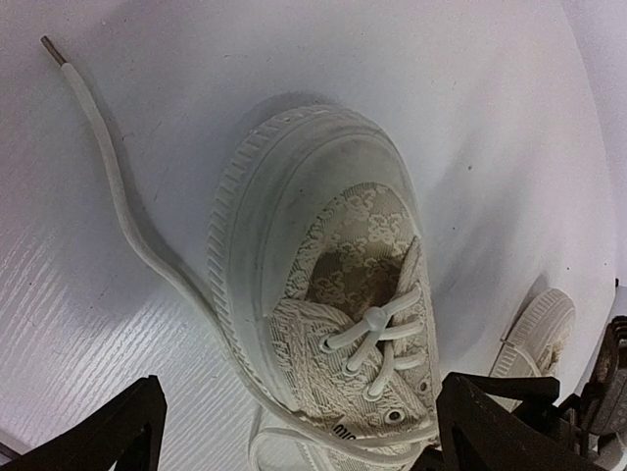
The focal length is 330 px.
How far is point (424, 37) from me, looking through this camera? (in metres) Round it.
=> 0.19 m
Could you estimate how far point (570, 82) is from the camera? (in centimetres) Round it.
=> 31 cm
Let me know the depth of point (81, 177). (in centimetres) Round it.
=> 12 cm
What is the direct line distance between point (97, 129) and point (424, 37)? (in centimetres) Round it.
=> 20 cm
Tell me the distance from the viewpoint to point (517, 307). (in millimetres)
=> 296 mm
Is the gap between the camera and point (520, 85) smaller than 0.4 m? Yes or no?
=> yes
